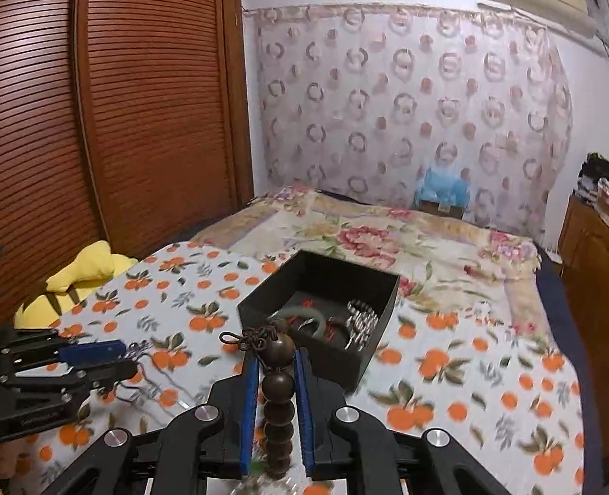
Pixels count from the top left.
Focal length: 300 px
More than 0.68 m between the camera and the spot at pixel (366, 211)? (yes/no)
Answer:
yes
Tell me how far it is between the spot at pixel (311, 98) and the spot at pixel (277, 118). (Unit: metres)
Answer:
0.33
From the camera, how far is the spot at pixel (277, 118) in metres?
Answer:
2.18
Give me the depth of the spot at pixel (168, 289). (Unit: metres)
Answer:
0.40
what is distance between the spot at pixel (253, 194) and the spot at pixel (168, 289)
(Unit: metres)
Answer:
2.19
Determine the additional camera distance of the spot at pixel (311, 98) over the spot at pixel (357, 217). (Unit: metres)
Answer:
0.65
